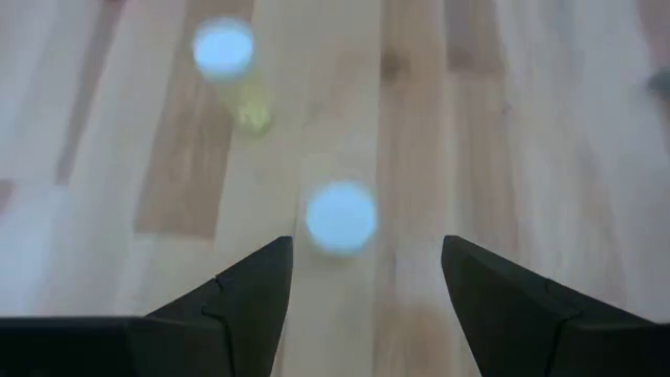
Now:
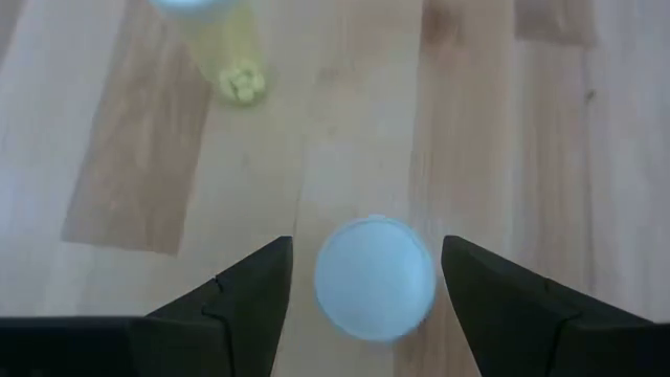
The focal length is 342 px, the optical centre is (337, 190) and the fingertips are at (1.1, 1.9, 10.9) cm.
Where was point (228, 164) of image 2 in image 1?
[247, 176]
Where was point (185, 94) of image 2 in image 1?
[215, 129]
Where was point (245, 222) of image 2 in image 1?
[260, 217]
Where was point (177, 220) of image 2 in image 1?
[213, 217]
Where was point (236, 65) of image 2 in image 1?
[251, 105]
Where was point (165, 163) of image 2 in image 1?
[203, 177]
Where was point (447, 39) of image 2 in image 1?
[400, 76]
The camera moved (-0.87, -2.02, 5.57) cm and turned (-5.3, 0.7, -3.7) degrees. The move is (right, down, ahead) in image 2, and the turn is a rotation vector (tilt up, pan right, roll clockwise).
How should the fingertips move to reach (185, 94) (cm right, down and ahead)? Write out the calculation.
Same point in image 1: (215, 129)
Lens distortion: small
Without the rotation = (215, 129) rotated by (5.3, -0.7, 3.7) degrees = (213, 87)
Disparity in x = 213 - 185 = 28 px
Pixels from centre = 213 - 337 = -124 px
Depth = (focal length * move right - pixels from centre * move ahead) / disparity = (342 * (-0.87) - (-124) * 5.57) / 28 = (-297.54 - (-690.68)) / 28 = 393.14 / 28 = 14.0 cm
Right of the camera = (x - centre x) * depth / focal length = (185 - 337) * 14.0 / 342 = -6.2 cm
Down from the camera = (y - centre y) * depth / focal length = (94 - 190) * 14.0 / 342 = -3.9 cm
Offset = (right, down, depth) - fingertips = (-6.2, -3.9, 14.0) - (1.1, 1.9, 10.9) = (-7.3, -5.8, 3.1) cm
Between the fingers? no
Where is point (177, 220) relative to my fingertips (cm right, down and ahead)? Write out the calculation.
Same point in image 1: (213, 217)
Lens distortion: small
Without the rotation = (213, 217) rotated by (5.3, -0.7, 3.7) degrees = (208, 177)
Disparity in y = 177 - 220 = -43 px
Pixels from centre = 177 - 190 = -13 px
Depth = (focal length * move down - pixels from centre * move ahead) / disparity = (342 * (-2.02) - (-13) * 5.57) / (-43) = (-690.84 - (-72.41)) / (-43) = -618.43 / (-43) = 14.4 cm
Right of the camera = (x - centre x) * depth / focal length = (177 - 337) * 14.4 / 342 = -6.7 cm
Down from the camera = (y - centre y) * depth / focal length = (220 - 190) * 14.4 / 342 = 1.3 cm
Offset = (right, down, depth) - fingertips = (-6.7, 1.3, 14.4) - (1.1, 1.9, 10.9) = (-7.8, -0.6, 3.5) cm
Between the fingers? no
